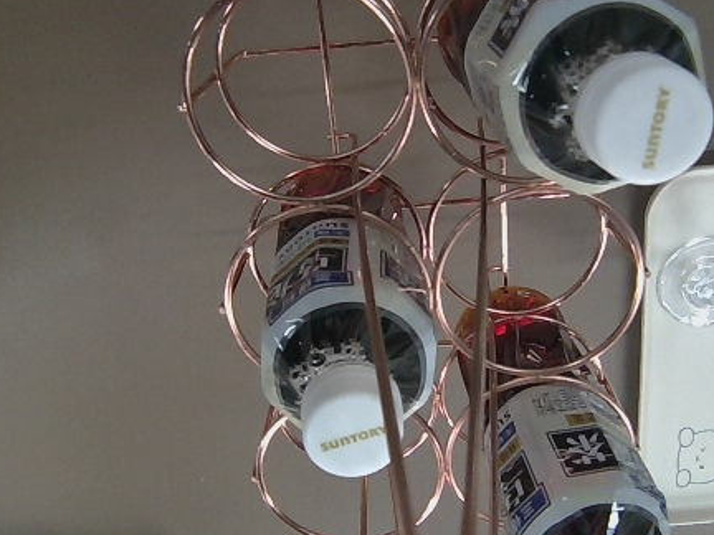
The distance from the camera to the spot at [215, 314] exceeds that to the spot at [713, 94] by 7.8 cm.
Measured point to point, the spot at [713, 94] and the spot at [134, 245] are 39.7 cm apart.
The spot at [149, 80] appears at a camera distance of 49.0 cm.
In camera coordinates, the spot at [134, 245] has a depth of 53.9 cm.
The depth of the spot at [80, 355] is 57.7 cm.
A string stretched from the spot at [80, 355] to the spot at [415, 152] would measure 28.8 cm.
